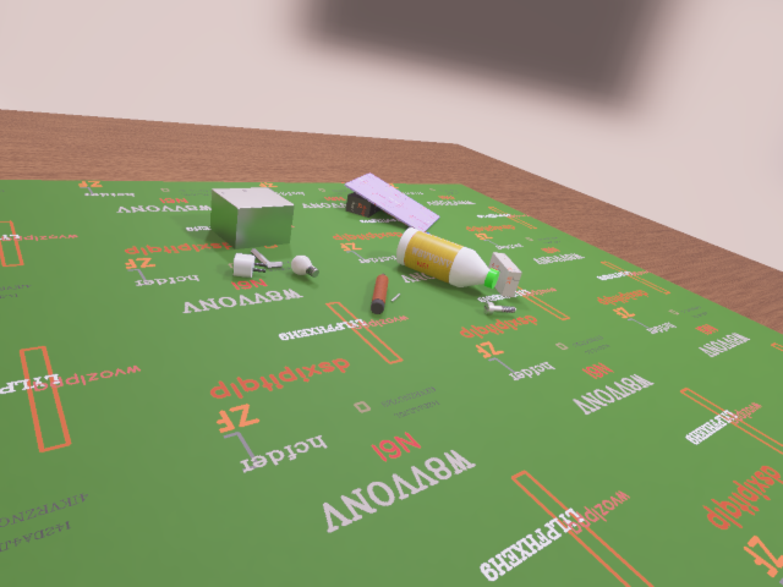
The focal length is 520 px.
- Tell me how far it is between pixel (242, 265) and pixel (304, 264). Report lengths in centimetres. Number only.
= 8.7
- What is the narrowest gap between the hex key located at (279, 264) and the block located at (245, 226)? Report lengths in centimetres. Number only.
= 2.0
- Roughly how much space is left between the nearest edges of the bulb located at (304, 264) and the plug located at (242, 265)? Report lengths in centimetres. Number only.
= 3.6
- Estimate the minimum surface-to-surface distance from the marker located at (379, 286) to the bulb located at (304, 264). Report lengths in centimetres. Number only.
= 8.4
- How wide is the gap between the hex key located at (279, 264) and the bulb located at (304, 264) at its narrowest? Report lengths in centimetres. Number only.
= 1.7
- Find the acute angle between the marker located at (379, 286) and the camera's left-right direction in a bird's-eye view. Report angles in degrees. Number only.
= 87
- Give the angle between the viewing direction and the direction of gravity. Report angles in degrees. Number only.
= 65
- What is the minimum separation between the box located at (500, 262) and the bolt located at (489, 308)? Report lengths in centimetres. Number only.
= 5.9
